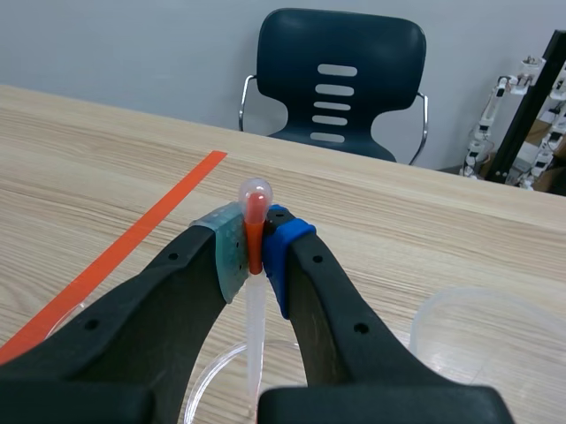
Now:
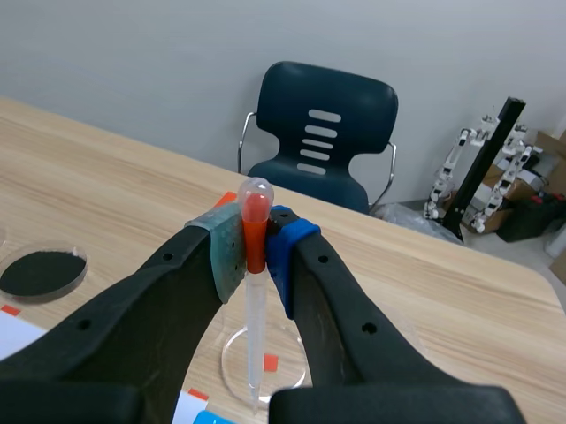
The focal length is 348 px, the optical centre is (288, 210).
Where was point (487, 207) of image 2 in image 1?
[534, 166]
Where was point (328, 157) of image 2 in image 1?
[346, 121]
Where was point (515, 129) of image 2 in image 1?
[564, 69]
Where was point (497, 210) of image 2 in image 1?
[546, 169]
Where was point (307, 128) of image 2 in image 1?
[318, 88]
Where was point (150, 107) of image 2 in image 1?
[134, 82]
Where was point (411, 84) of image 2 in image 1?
[436, 27]
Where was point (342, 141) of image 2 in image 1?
[361, 99]
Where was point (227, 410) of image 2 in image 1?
out of view
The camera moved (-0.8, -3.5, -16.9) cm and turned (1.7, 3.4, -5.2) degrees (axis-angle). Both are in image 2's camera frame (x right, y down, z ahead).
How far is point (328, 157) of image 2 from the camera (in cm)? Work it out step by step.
Same point in image 1: (346, 121)
Lens distortion: small
With the camera's turn undone = (346, 121) rotated by (-1.7, -3.4, 5.2) degrees = (332, 137)
Shift in y = 137 − 157 = -20 px
Pixels from centre = 137 − 210 = -73 px
Depth = (focal length × move down − pixels from centre × move ahead) ÷ shift = (348 × (-3.5) − (-73) × (-16.9)) ÷ (-20) = (-1218 − 1233.7) ÷ (-20) = -2451.7 ÷ (-20) = 122.6 cm
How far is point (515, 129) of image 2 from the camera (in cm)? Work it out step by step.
Same point in image 1: (564, 69)
Lens distortion: too large to triangulate
Depth ≈ 152.6 cm
